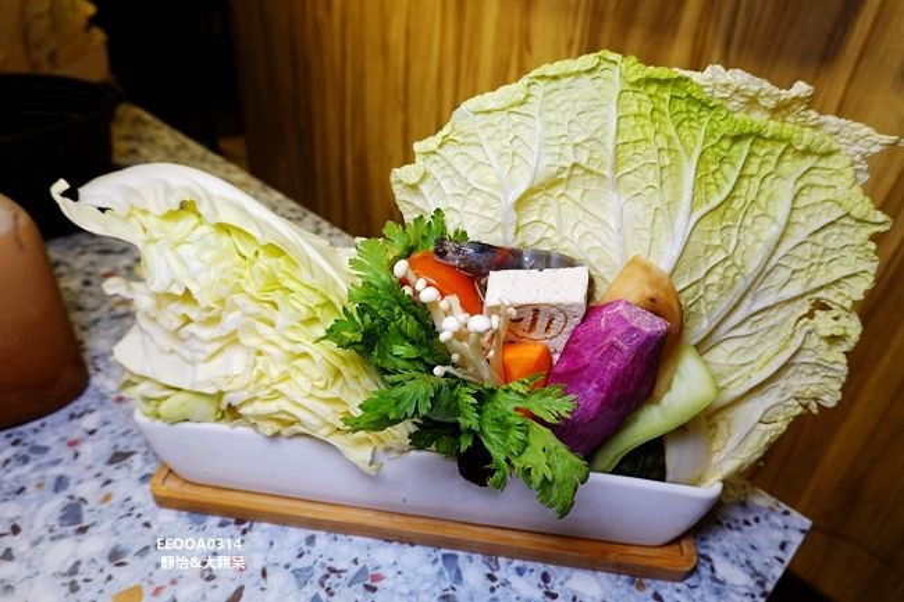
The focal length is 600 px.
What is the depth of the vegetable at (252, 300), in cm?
31.4
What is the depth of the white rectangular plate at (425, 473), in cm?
33.8
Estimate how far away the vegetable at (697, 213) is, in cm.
31.7
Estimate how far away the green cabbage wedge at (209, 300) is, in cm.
31.4
